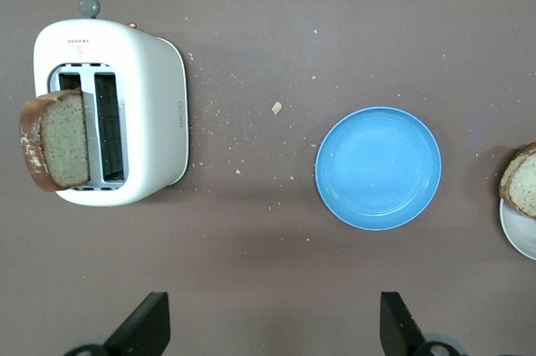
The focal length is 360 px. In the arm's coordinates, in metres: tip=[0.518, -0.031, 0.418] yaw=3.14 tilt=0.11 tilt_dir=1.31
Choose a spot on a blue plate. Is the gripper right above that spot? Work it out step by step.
Blue plate: at (379, 160)
Spot straight below the gripper: (299, 152)
Offset right in the picture ~ 0.128 m
Offset up in the picture ~ -0.014 m
Picture right, in the arm's axes = (cos(yaw), sin(yaw)) = (cos(3.14), sin(3.14)) = (-1.000, 0.002)
Picture up, in the arm's axes = (-sin(yaw), cos(yaw)) = (-0.002, -1.000)
Move = offset right * picture right + offset up * picture up = 0.128 * (-1.000, 0.002) + (-0.014) * (-0.002, -1.000) = (-0.128, 0.014) m
Goal = tip + move = (0.518, -0.031) + (-0.128, 0.014) = (0.390, -0.017) m
Distance to move = sqrt((-0.128)**2 + 0.014**2) = 0.129 m
Lined up (within 0.02 m)? 0.129 >= 0.02, so no
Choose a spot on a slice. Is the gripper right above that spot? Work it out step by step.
Slice: at (52, 118)
Spot straight below the gripper: (299, 152)
Offset right in the picture ~ -0.247 m
Offset up in the picture ~ 0.075 m
Picture right, in the arm's axes = (cos(yaw), sin(yaw)) = (cos(3.14), sin(3.14)) = (-1.000, 0.002)
Picture up, in the arm's axes = (-sin(yaw), cos(yaw)) = (-0.002, -1.000)
Move = offset right * picture right + offset up * picture up = -0.247 * (-1.000, 0.002) + 0.075 * (-0.002, -1.000) = (0.247, -0.075) m
Goal = tip + move = (0.518, -0.031) + (0.247, -0.075) = (0.765, -0.106) m
Distance to move = sqrt(0.247**2 + (-0.075)**2) = 0.258 m
Lined up (within 0.02 m)? 0.258 >= 0.02, so no
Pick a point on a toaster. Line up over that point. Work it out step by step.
Toaster: at (127, 72)
Spot straight below the gripper: (299, 152)
Offset right in the picture ~ -0.190 m
Offset up in the picture ~ 0.123 m
Picture right, in the arm's axes = (cos(yaw), sin(yaw)) = (cos(3.14), sin(3.14)) = (-1.000, 0.002)
Picture up, in the arm's axes = (-sin(yaw), cos(yaw)) = (-0.002, -1.000)
Move = offset right * picture right + offset up * picture up = -0.190 * (-1.000, 0.002) + 0.123 * (-0.002, -1.000) = (0.190, -0.123) m
Goal = tip + move = (0.518, -0.031) + (0.190, -0.123) = (0.708, -0.154) m
Distance to move = sqrt(0.190**2 + (-0.123)**2) = 0.226 m
Already lined up (within 0.02 m)? 0.226 >= 0.02, so no
